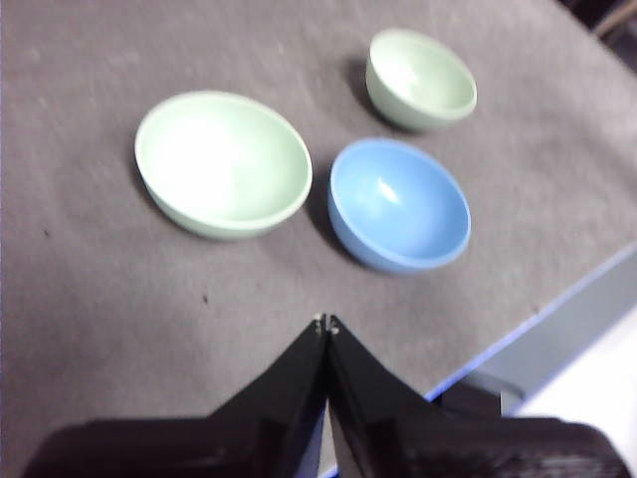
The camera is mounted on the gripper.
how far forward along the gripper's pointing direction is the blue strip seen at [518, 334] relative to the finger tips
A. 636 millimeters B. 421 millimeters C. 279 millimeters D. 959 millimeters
C. 279 millimeters
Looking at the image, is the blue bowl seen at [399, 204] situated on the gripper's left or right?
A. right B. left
A. right
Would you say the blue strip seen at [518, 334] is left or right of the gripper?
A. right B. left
A. right
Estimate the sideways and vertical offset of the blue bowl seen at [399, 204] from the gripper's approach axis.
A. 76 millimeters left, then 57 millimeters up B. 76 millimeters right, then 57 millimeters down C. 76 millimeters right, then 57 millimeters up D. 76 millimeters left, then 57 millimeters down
B. 76 millimeters right, then 57 millimeters down
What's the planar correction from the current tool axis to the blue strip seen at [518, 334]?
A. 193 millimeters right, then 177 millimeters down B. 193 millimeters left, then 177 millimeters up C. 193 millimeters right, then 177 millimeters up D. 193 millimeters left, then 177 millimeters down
A. 193 millimeters right, then 177 millimeters down
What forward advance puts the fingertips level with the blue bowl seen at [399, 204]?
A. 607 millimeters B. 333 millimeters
B. 333 millimeters
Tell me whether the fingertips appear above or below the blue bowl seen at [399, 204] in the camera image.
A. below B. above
A. below
